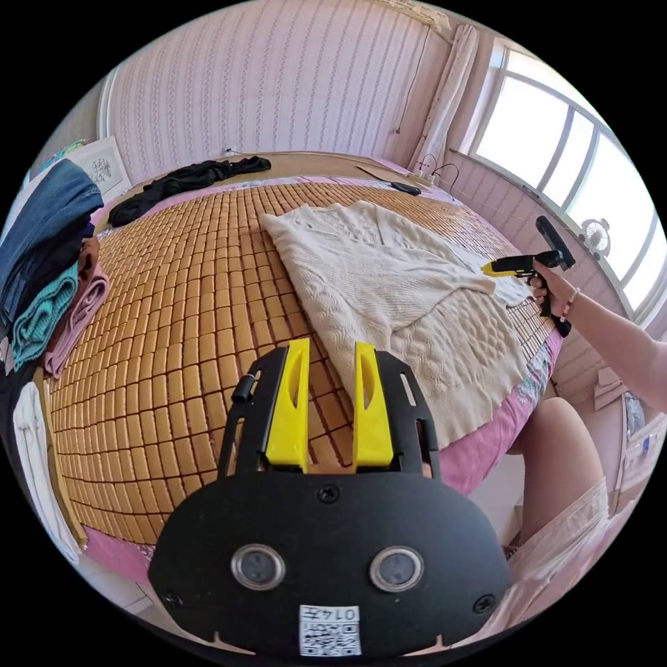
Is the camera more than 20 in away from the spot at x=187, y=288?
No

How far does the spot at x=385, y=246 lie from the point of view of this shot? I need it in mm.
Depth: 413 mm.

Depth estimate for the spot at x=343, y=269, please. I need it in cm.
I'd estimate 33.7 cm.

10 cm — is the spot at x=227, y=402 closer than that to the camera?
No

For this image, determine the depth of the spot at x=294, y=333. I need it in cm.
Depth: 26.0 cm.

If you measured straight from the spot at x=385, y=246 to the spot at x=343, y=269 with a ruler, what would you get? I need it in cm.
They're about 15.5 cm apart.

